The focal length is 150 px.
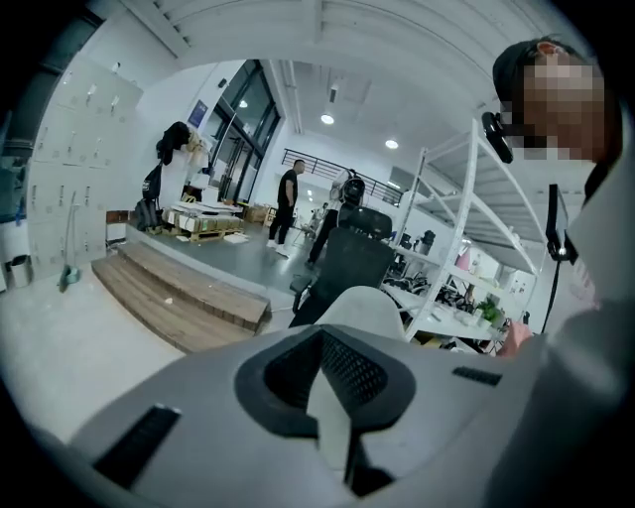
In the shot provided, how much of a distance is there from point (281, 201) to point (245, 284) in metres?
1.507

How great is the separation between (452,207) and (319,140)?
6872mm

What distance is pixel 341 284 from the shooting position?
41.89 inches

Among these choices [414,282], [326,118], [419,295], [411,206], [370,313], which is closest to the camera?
[370,313]

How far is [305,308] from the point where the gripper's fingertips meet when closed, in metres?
0.892

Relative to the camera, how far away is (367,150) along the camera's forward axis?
5.794 metres

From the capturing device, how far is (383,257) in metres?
1.038

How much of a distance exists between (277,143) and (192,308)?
20.314 ft

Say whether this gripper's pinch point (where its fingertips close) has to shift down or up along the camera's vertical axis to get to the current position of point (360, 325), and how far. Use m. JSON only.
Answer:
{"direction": "down", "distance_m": 0.256}

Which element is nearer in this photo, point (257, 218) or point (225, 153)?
point (225, 153)

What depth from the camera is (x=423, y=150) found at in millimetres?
1022

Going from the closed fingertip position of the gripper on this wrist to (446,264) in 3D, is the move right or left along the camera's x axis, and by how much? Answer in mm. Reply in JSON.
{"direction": "right", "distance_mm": 643}

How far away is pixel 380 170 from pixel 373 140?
1.363 metres

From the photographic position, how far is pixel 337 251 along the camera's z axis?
3.509 feet

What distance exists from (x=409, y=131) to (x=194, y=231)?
20.732 feet

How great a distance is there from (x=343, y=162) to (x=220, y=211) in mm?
5808

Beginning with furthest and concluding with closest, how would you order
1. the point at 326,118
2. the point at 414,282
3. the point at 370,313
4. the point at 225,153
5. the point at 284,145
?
the point at 284,145
the point at 326,118
the point at 225,153
the point at 414,282
the point at 370,313

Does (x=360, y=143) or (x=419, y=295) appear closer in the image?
(x=419, y=295)

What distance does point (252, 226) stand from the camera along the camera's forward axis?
379.7cm

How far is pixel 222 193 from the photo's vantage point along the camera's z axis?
141.16 inches

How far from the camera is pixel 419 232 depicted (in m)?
4.499

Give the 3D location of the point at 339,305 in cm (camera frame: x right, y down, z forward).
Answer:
(8.1, 20.7, 55.1)

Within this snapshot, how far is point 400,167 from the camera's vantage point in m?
5.963

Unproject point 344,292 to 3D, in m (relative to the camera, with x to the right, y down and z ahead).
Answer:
(0.105, 0.165, 0.584)

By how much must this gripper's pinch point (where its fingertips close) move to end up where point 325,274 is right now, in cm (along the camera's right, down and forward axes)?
(4.4, 11.5, 96.8)

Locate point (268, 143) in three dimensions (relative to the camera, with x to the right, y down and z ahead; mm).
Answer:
(-1912, -4106, 4774)

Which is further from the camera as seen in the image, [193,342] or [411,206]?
[411,206]
